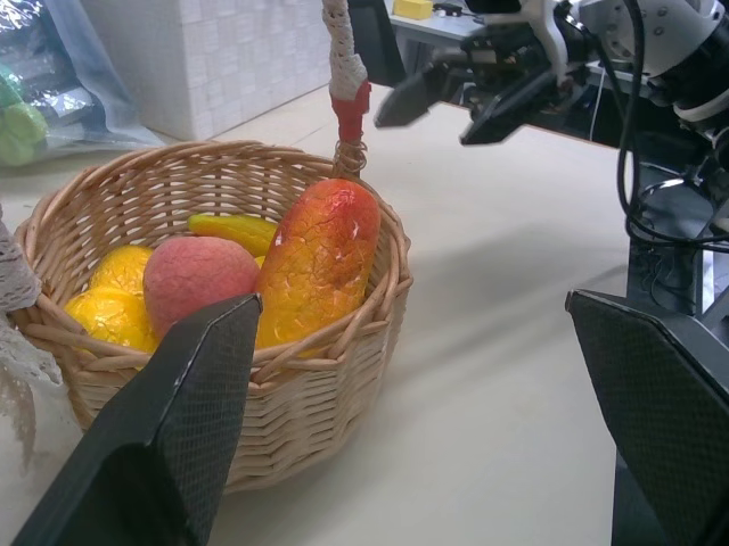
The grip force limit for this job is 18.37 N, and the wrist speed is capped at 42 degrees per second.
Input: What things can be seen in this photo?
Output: There is a basket of fruit on a pale table, a clear plastic bag, a white box-like object, dark gripper fingers and another robot arm with cables.
Input: Point 354,160 — depth? Give it in centimetres.
Output: 27.3 cm.
Input: Give the depth of point 24,511 relative to the camera. Give it in centimetres.
Output: It's 20.8 cm away.
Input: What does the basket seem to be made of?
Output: It seems to be made of woven wicker.
Input: distance from camera to the yellow-orange mango at 319,254? Give it in centimetres.
Output: Roughly 22.8 cm.
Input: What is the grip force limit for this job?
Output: The grip force limit is 18.37 N.
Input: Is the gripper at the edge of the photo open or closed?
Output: The gripper is open, with its two dark fingers spread apart.
Input: Roughly how far is point 354,160 from the yellow-orange mango at 319,254 in the actual scene? Give it in centimetres.
Output: Looks like 7.6 cm.
